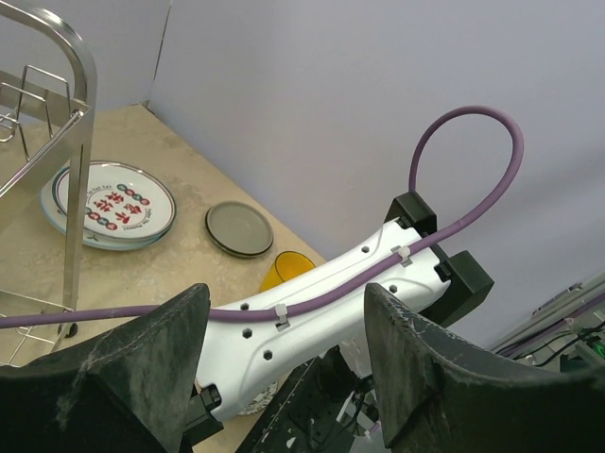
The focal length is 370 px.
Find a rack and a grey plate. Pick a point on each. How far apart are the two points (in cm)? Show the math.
Rack: pixel (66, 112), depth ≈ 28.2 cm
Grey plate: pixel (240, 230), depth ≈ 77.8 cm
Offset in the image plane ≈ 10.4 cm
Depth offset = 77.8 − 28.2 = 49.6 cm
Total distance = √(offset in the image plane² + depth offset²) = √(10.4² + 49.6²) = 50.7 cm
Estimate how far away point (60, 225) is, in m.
0.557
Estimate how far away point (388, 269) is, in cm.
25.6
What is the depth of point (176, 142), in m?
0.898
